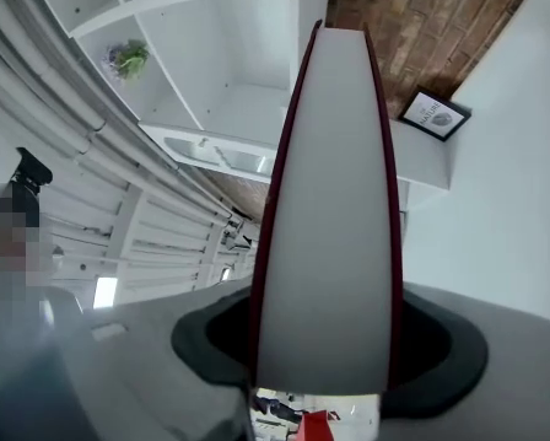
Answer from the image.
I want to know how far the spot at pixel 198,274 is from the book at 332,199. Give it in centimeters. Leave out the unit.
387
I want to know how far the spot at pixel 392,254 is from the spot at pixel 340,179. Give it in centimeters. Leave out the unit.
5
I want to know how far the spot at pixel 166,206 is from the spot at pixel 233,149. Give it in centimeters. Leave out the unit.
215
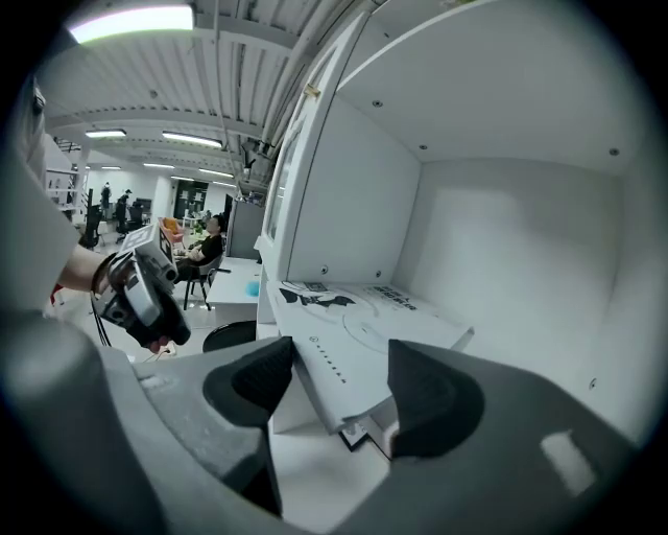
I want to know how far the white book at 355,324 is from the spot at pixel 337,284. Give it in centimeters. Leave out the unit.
13
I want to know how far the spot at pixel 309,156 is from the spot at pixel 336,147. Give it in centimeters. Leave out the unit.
5
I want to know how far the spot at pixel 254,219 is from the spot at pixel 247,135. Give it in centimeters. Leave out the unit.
165
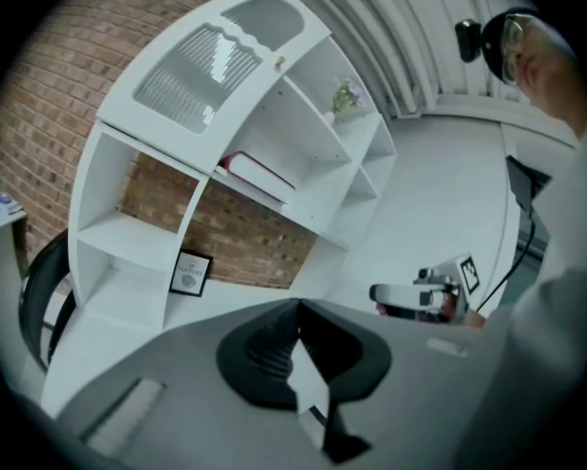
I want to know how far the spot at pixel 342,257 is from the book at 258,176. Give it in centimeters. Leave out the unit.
62
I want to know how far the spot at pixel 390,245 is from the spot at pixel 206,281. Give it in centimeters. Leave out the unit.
112
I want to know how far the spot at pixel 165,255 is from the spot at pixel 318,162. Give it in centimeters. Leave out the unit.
71
